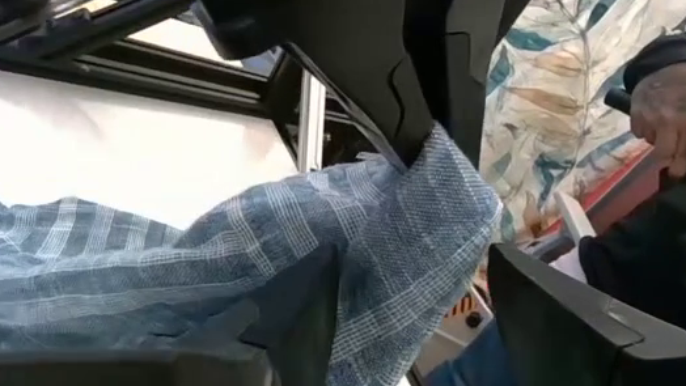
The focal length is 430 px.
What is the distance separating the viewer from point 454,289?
10.7 cm

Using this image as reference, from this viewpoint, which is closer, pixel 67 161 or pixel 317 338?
pixel 317 338

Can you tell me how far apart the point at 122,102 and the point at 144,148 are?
0.06m

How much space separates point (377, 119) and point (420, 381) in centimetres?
31.0

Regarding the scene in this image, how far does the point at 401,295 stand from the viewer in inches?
4.15

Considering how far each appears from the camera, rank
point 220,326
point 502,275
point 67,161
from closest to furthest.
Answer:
point 220,326, point 502,275, point 67,161

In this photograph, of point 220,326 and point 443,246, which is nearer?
point 220,326

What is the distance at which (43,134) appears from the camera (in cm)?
32.0

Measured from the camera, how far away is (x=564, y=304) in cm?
6.8

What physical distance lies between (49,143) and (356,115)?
30.7 centimetres

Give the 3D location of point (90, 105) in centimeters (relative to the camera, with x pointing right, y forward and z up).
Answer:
(-20.8, 36.5, 7.3)

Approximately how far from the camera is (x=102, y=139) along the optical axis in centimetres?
34.6

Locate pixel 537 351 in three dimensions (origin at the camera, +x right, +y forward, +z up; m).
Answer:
(0.037, 0.077, -0.030)

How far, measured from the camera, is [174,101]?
1.408 ft

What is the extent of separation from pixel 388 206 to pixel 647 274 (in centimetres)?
64.9

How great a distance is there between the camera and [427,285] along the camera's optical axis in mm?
105

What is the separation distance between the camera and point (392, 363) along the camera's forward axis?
0.11m

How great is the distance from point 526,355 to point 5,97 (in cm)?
38.5

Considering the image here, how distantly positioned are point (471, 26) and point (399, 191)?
41mm

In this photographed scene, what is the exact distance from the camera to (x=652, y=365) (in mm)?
49

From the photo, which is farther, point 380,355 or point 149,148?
point 149,148

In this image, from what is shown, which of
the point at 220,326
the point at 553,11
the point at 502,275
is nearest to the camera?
the point at 220,326

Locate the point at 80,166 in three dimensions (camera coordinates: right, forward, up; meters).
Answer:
(-0.188, 0.316, 0.019)
